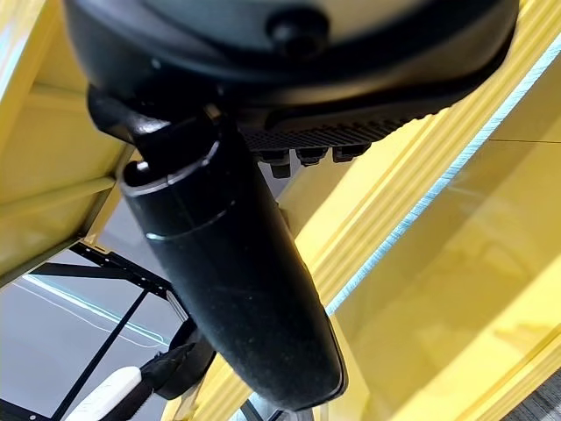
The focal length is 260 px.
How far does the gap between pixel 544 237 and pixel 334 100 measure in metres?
0.610

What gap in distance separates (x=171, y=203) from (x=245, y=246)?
0.020m

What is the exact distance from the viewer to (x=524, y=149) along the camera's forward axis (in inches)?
22.93

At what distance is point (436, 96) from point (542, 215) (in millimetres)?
617

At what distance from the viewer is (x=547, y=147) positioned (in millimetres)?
539

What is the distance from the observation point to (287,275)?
7.3cm

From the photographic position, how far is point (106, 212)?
68.5 cm

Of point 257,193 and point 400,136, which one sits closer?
point 257,193

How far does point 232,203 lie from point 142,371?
0.508 metres

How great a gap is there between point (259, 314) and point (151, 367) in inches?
19.28

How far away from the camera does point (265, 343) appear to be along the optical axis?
0.252 feet

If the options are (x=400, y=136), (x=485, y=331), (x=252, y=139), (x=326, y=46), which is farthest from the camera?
(x=485, y=331)

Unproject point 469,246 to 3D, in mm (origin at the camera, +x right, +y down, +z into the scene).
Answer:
(406, 64, 568)

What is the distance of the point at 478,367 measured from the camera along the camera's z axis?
43.1 centimetres

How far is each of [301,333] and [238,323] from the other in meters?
0.019

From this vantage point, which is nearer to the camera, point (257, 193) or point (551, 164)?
point (257, 193)

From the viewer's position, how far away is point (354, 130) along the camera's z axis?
2.95 inches

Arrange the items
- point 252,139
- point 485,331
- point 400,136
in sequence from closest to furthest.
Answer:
1. point 252,139
2. point 400,136
3. point 485,331

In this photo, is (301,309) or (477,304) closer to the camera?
(301,309)

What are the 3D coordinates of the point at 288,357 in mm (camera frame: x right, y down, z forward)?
(2, 43, 80)

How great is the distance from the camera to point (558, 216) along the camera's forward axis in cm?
46.3

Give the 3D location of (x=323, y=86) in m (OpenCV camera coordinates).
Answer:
(0.009, -0.027, 0.055)

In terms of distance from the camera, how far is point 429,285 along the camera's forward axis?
0.595 m
